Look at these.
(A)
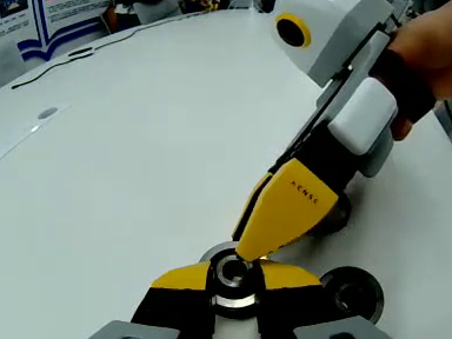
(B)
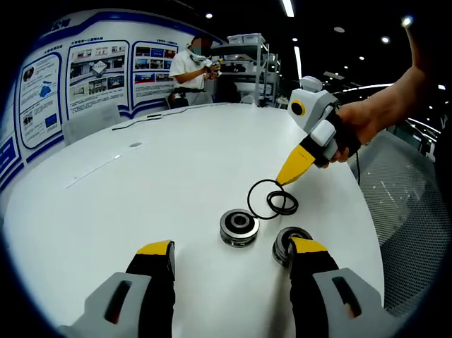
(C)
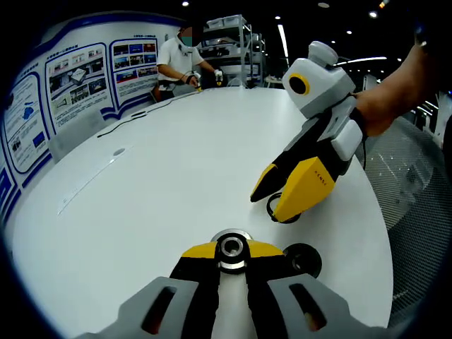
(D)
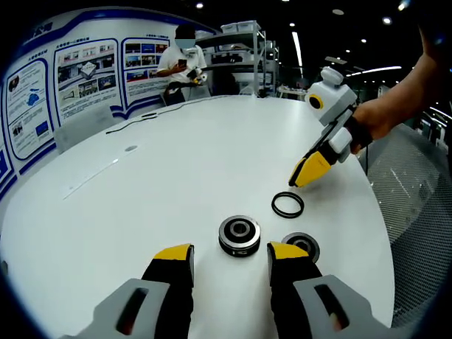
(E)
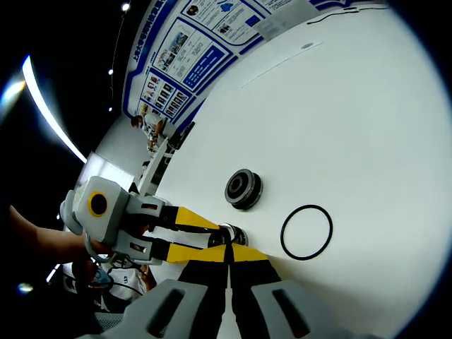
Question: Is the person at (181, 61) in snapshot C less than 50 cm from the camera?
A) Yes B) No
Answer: B) No

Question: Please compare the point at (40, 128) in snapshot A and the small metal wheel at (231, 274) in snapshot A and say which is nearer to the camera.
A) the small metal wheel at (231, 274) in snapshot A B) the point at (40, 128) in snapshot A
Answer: A) the small metal wheel at (231, 274) in snapshot A

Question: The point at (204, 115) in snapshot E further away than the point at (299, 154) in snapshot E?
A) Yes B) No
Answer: A) Yes

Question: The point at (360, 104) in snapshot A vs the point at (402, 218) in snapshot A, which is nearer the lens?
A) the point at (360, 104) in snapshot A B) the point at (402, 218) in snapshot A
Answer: A) the point at (360, 104) in snapshot A

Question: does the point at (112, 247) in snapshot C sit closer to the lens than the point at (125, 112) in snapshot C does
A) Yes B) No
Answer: A) Yes

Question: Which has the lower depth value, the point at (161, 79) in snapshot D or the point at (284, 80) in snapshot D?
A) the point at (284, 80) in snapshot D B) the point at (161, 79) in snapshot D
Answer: B) the point at (161, 79) in snapshot D

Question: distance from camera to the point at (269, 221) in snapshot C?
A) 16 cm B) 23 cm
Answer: A) 16 cm

